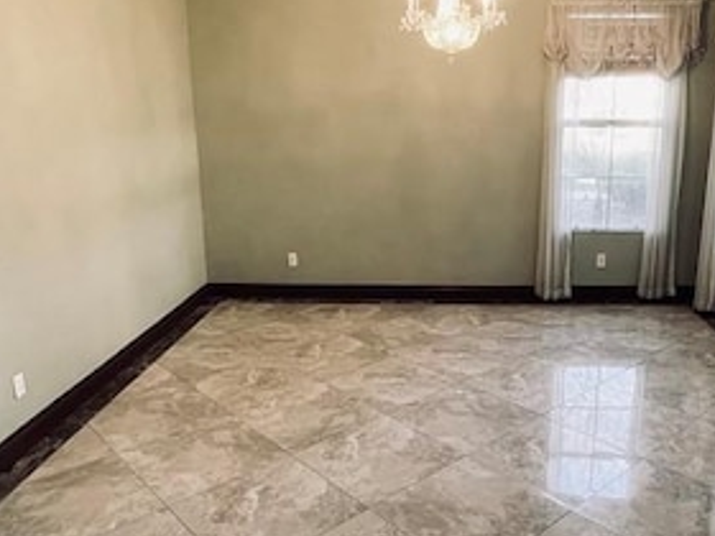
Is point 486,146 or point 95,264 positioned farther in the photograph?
point 486,146

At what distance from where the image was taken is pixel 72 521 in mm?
2559

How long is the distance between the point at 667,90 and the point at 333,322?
300 cm

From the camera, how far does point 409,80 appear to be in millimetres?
4503

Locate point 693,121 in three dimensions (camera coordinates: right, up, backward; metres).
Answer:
(2.56, 1.12, -4.17)

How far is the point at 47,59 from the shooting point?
311cm

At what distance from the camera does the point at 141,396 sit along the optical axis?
3.59m

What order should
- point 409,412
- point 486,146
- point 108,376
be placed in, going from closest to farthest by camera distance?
point 409,412, point 108,376, point 486,146

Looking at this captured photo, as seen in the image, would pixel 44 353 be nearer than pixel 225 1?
Yes

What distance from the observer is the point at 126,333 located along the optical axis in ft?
13.1

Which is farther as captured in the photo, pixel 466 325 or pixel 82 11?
pixel 466 325

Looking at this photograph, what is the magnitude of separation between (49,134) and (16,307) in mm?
842

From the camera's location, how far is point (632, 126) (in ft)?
14.1

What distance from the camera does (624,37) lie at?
4063 mm

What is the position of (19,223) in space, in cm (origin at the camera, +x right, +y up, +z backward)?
(-148, 22, -298)

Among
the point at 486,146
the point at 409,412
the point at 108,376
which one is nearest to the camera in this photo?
the point at 409,412

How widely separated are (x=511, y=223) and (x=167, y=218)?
8.36 ft

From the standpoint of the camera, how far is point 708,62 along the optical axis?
13.2 feet

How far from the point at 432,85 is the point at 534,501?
10.2 feet

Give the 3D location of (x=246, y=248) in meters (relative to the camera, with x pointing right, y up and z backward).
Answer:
(-0.83, 0.18, -5.08)

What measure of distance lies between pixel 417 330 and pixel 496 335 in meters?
0.56

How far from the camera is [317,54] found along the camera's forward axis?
4575mm

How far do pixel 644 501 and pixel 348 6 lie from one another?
375 cm
